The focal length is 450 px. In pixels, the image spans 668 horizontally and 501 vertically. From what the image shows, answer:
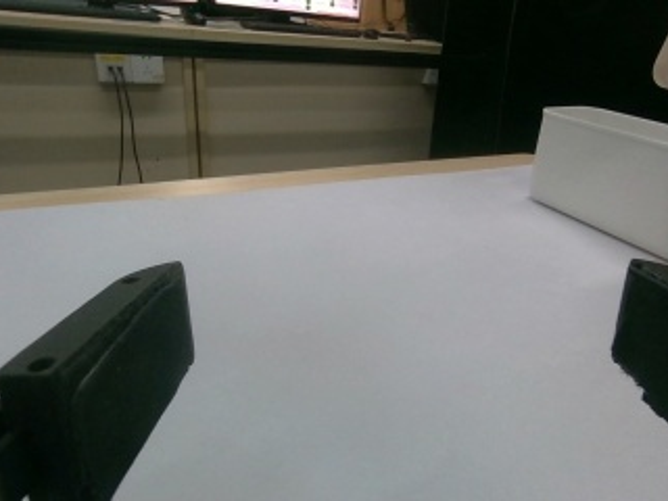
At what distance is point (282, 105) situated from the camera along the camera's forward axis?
1572 millimetres

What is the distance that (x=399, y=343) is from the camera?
0.258m

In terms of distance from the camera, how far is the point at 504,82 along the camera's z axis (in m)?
1.324

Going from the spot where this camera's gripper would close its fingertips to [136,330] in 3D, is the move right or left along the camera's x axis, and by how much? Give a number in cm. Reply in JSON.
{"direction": "left", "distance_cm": 4.7}

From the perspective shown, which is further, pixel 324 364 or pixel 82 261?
pixel 82 261

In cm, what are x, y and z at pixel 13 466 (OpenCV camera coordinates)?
(-3.8, 2.6, 5.6)

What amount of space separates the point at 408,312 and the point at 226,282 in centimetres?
11.9

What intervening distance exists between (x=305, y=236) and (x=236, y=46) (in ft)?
2.895

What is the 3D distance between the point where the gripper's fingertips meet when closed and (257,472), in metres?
0.116

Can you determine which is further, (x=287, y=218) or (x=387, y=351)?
(x=287, y=218)

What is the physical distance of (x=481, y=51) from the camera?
1316mm

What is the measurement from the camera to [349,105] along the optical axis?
1.698 metres

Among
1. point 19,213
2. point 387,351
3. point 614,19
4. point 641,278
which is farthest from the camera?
point 614,19

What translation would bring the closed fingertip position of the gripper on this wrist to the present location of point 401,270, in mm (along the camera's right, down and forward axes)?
(34, 7, 218)

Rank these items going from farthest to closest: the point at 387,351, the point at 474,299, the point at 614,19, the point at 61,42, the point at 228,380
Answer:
the point at 614,19 → the point at 61,42 → the point at 474,299 → the point at 387,351 → the point at 228,380

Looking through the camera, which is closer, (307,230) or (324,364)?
(324,364)

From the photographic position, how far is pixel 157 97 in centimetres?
136.7

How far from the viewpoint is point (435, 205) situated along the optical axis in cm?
44.4

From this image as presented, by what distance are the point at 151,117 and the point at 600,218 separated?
51.49 inches

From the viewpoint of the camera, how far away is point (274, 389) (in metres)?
0.221

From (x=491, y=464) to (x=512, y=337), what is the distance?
98 mm

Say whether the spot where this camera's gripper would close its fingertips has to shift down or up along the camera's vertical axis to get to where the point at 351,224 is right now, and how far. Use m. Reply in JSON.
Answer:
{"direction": "up", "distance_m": 0.030}

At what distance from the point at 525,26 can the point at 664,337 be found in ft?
4.662

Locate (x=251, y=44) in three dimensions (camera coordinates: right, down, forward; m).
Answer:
(-0.197, -0.493, 1.096)

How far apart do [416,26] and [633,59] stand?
91.9 cm

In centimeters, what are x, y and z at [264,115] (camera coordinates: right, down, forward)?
(-23.6, -45.9, 155.9)

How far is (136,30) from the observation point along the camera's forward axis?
3.324 ft
